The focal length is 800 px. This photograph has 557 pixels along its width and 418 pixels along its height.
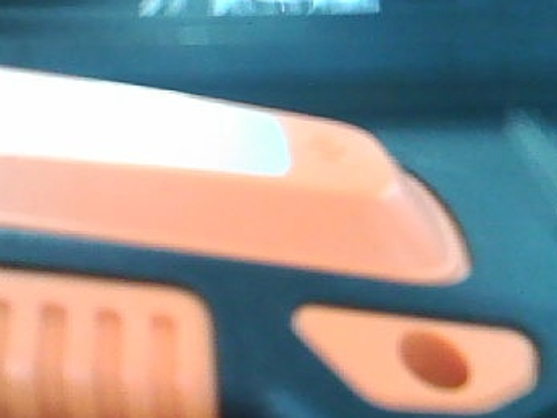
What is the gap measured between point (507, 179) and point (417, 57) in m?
0.149

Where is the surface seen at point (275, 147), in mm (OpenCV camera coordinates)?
(0, -7, 88)

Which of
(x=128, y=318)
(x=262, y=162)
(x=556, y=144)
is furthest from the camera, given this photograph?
(x=556, y=144)

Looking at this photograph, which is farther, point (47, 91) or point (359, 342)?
point (47, 91)

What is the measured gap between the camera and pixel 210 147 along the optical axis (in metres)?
0.084

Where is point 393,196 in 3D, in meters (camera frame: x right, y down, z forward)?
(0.011, -0.001, 0.080)

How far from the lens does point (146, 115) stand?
91 mm

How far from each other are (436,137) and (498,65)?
0.267 feet

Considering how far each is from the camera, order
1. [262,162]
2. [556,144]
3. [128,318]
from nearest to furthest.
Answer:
[128,318] < [262,162] < [556,144]

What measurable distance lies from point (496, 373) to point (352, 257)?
0.016m

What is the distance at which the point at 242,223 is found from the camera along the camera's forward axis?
0.238 feet

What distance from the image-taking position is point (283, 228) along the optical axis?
73 mm

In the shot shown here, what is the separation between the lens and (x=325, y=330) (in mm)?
65

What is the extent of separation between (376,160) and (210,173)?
2.1cm

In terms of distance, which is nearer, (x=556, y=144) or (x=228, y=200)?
(x=228, y=200)

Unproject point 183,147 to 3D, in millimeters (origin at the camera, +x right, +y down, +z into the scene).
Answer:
(-10, -6, 83)

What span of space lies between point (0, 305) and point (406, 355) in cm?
3.2

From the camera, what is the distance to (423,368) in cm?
6.6

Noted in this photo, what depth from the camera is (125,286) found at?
0.065 m

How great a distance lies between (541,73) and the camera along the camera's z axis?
2.346ft

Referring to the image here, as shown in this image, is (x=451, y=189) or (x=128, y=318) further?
(x=451, y=189)

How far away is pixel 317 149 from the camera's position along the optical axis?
0.089 m
